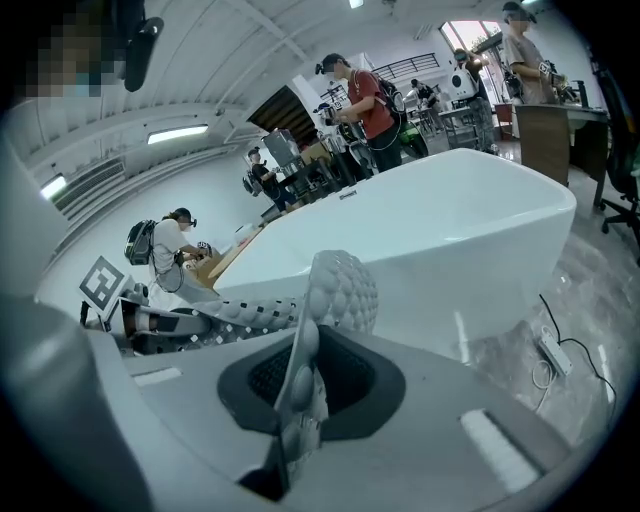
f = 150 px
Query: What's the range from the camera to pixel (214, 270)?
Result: 1.701 m from the camera.
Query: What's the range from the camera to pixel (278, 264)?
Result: 1.140 m from the camera.
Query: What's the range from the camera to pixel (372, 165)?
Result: 2.228 m from the camera.
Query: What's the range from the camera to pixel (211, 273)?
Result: 1.642 m from the camera.
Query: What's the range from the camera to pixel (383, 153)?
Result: 1.091 m from the camera.
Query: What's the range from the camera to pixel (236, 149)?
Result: 3.765 m from the camera.
